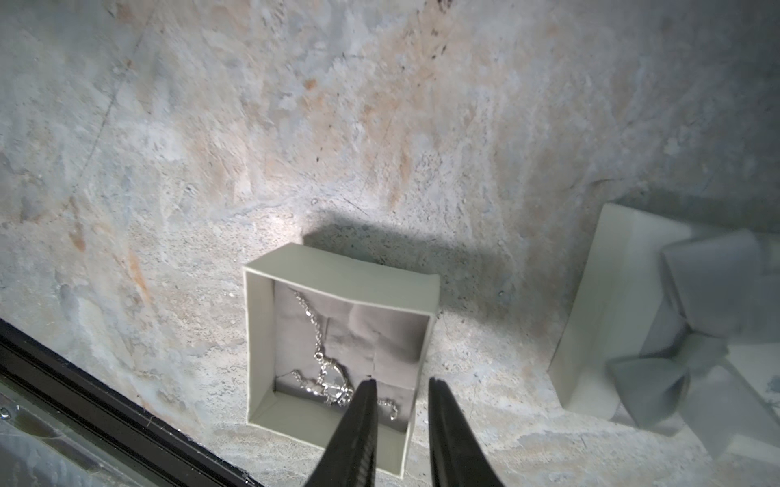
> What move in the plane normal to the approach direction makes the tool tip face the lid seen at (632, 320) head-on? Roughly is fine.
right by 0.08 m; up by 0.03 m
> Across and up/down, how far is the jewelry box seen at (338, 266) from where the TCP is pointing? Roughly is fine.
left by 0.03 m; up by 0.02 m
